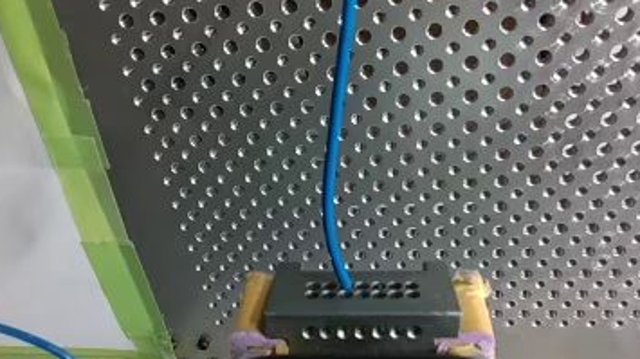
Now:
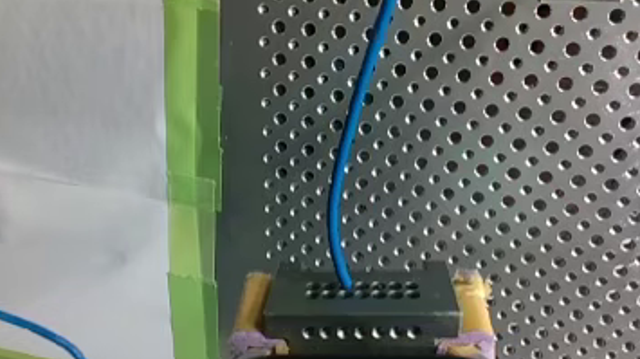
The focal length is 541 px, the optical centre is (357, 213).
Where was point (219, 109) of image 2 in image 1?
[69, 55]
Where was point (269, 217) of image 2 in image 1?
[162, 164]
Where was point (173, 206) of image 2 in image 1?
[61, 172]
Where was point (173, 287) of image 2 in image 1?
[91, 254]
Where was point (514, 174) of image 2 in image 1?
[405, 71]
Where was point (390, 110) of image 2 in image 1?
[251, 23]
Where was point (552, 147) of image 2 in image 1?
[438, 32]
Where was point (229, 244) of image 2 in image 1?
[132, 201]
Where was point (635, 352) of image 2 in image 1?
[569, 236]
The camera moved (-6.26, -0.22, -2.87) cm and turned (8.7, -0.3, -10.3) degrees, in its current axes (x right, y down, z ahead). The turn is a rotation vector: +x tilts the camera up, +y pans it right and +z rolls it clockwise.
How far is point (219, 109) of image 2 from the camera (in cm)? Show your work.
In image 1: (69, 55)
Lens distortion: small
Corrected for the turn = (69, 55) rotated by (-8.7, 0.3, 10.3) degrees = (108, 95)
Disparity in x = 108 - 219 = -111 px
Pixels from centre = 108 - 357 = -249 px
Depth = (focal length * move right - pixels from centre * move ahead) / disparity = (541 * (-6.26) - (-249) * (-2.87)) / (-111) = (-3386.66 - 714.63) / (-111) = -4101.29 / (-111) = 36.9 cm
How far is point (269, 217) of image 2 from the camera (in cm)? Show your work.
In image 1: (162, 164)
Lens distortion: small
Corrected for the turn = (162, 164) rotated by (-8.7, 0.3, 10.3) degrees = (171, 212)
Disparity in x = 171 - 269 = -98 px
Pixels from centre = 171 - 357 = -186 px
Depth = (focal length * move right - pixels from centre * move ahead) / disparity = (541 * (-6.26) - (-186) * (-2.87)) / (-98) = (-3386.66 - 533.82) / (-98) = -3920.48 / (-98) = 40.0 cm
